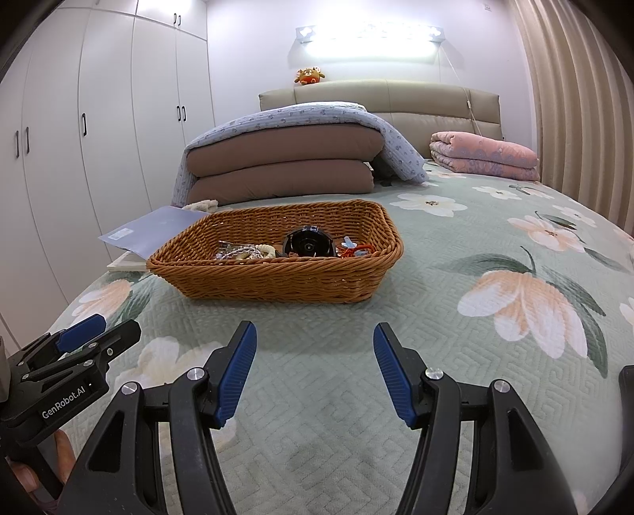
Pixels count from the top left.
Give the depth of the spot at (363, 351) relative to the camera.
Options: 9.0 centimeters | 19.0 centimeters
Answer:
19.0 centimeters
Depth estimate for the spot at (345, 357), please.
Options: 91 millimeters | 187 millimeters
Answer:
187 millimeters
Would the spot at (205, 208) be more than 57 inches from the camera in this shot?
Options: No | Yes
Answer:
No
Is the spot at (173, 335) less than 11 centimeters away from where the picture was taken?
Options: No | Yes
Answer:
No
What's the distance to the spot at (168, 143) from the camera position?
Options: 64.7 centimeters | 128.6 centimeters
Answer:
128.6 centimeters
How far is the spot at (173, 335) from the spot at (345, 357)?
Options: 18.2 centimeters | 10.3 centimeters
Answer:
18.2 centimeters
